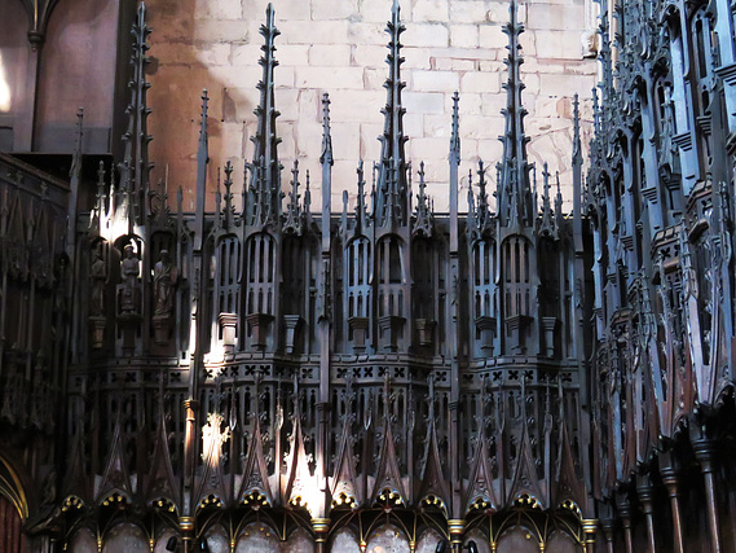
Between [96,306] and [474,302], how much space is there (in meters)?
4.63

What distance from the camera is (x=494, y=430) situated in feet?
51.2

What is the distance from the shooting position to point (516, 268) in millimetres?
16291

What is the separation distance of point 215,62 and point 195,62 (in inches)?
11.5

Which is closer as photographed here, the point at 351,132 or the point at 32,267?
the point at 32,267

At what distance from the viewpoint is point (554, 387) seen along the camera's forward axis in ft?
52.0

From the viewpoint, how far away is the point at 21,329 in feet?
51.3

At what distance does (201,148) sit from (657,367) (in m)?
7.26

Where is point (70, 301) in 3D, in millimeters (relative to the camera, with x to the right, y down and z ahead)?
(-3689, 305, 16434)

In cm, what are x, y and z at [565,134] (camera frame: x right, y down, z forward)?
(299, -215, 2009)

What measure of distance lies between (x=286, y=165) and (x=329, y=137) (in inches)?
106

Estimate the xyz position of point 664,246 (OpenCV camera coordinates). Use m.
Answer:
(2.69, -0.27, 12.06)

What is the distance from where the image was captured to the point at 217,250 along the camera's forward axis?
16.5 m

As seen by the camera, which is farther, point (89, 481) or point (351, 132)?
point (351, 132)

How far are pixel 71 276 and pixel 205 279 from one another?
1674 millimetres

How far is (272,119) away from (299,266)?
79.0 inches

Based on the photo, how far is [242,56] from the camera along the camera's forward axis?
20193mm

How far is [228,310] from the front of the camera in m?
16.3

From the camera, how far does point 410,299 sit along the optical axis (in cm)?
1611

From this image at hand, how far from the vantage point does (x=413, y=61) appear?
66.9ft

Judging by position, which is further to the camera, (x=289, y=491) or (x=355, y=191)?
(x=355, y=191)
